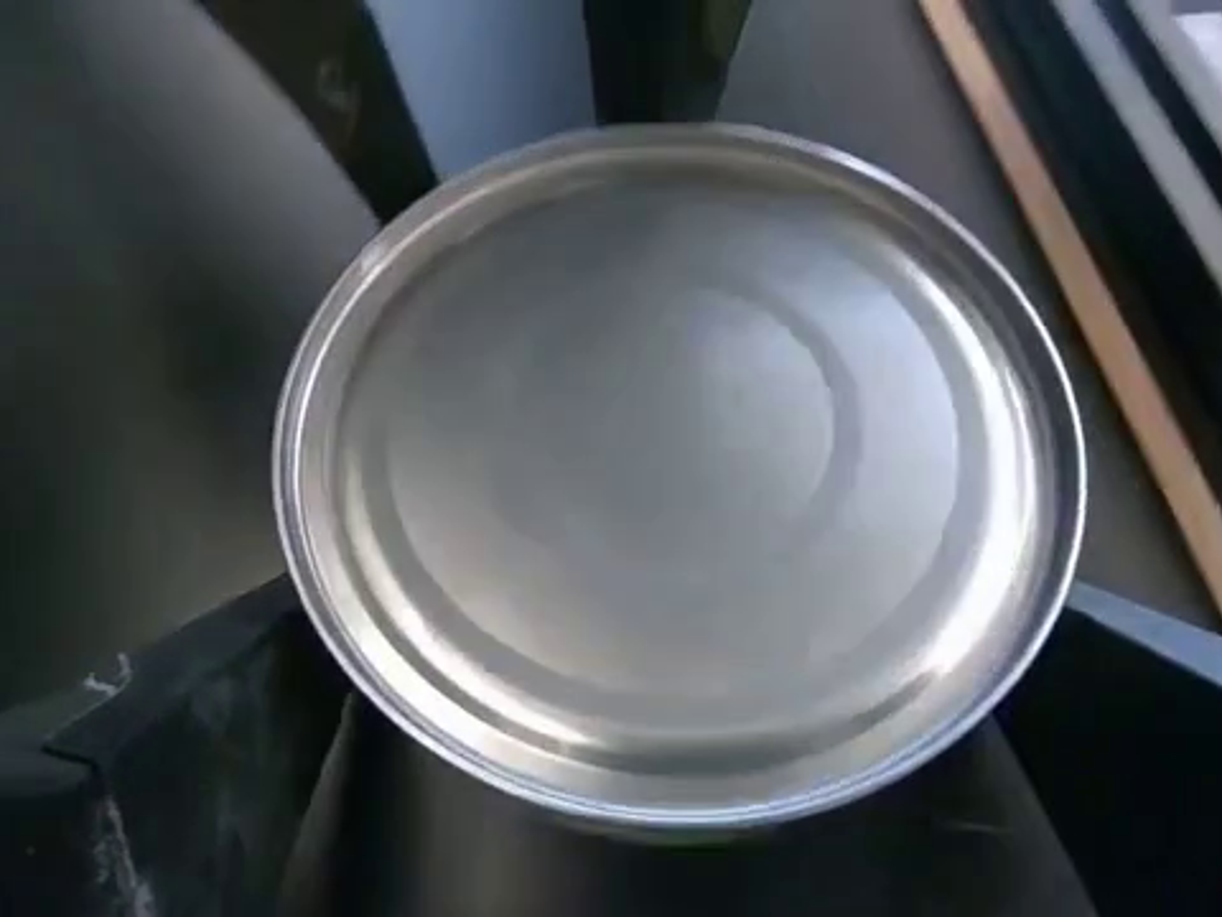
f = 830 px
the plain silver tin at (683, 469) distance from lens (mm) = 91
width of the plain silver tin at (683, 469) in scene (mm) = 86
